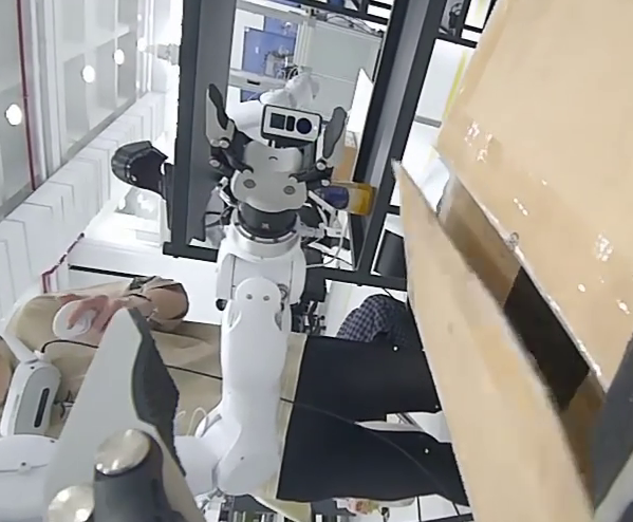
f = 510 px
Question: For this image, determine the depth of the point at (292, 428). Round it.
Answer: 40 in

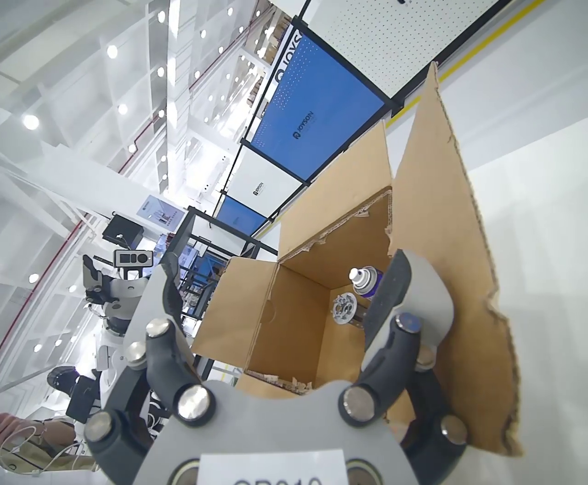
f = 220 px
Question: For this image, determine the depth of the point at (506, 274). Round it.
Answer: 10 in

